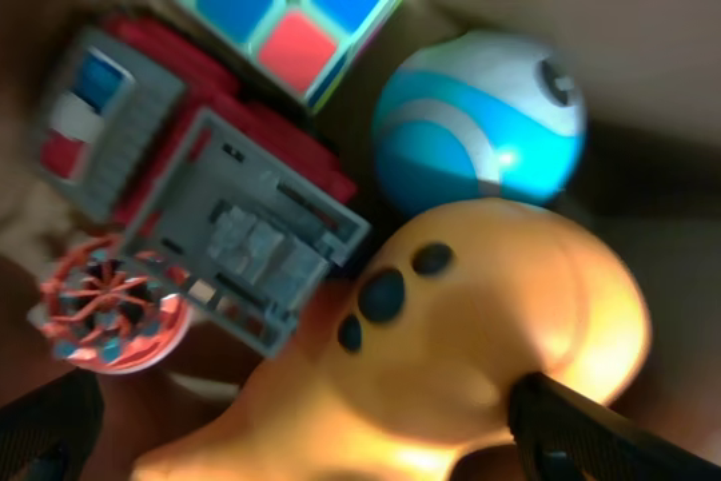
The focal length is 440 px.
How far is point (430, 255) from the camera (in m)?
0.10
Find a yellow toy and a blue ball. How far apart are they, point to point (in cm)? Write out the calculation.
Yellow toy: pixel (493, 298), depth ≈ 9.0 cm
Blue ball: pixel (478, 127), depth ≈ 11.0 cm
Difference across the image ≈ 4.1 cm
Depth difference = 11.0 − 9.0 = 2.0 cm
Distance = √(difference across the image² + depth difference²) = √(4.1² + 2.0²) = 4.6 cm
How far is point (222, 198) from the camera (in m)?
0.10
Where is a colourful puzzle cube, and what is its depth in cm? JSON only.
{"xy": [301, 38], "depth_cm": 10.7}
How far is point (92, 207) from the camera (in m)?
0.10
